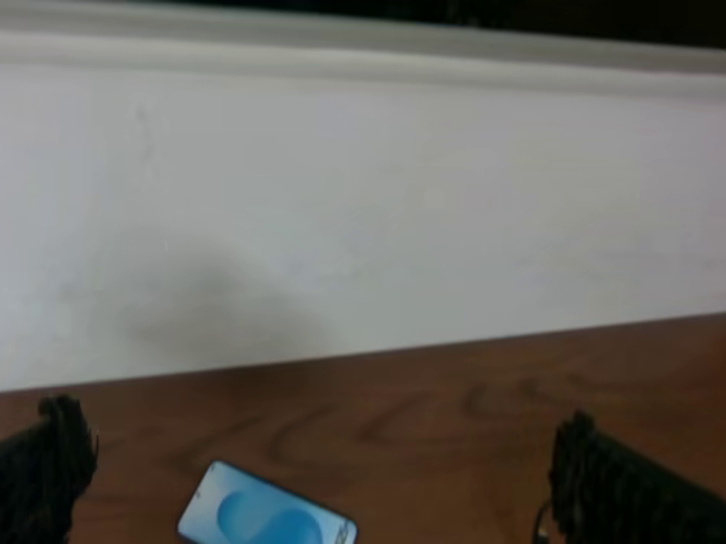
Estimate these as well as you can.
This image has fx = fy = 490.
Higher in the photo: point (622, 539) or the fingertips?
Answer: the fingertips
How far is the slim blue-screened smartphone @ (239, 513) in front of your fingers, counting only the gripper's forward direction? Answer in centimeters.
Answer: ~23.9 cm
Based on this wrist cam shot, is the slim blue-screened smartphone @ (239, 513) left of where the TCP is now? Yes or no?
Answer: yes
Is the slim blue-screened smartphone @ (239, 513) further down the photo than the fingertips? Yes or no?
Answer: yes
